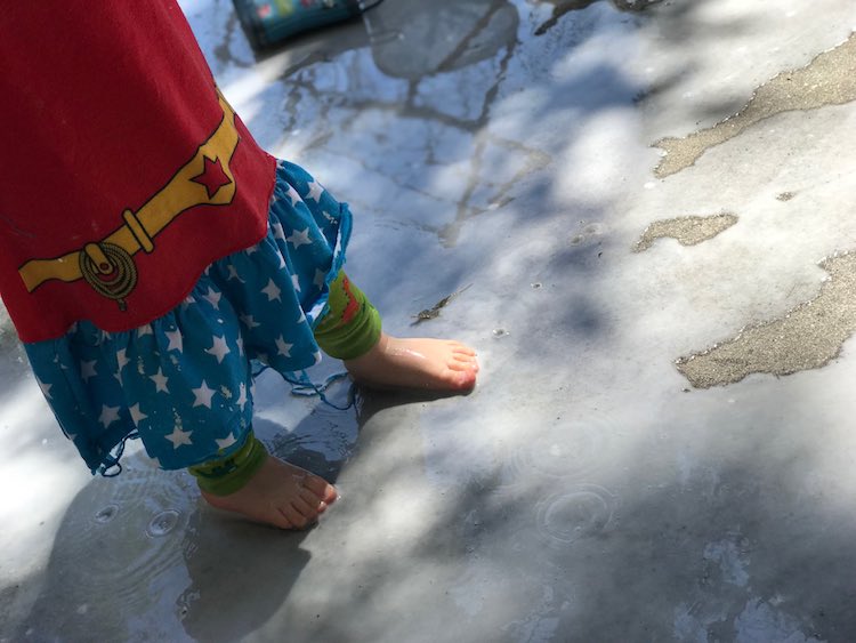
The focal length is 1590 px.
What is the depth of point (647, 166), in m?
1.89
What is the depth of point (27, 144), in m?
1.40
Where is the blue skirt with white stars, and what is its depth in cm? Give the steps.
Position in the image: (203, 344)
Opposite edges: (75, 444), (349, 223)
Span in the image = √((349 − 75)² + (444 − 223)²) = 352 px
True span ≈ 34.0 cm
Distance from the camera = focal length × true span / span in the image = 1590 × 34.0 / 352 = 153.6 cm
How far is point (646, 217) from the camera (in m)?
1.82
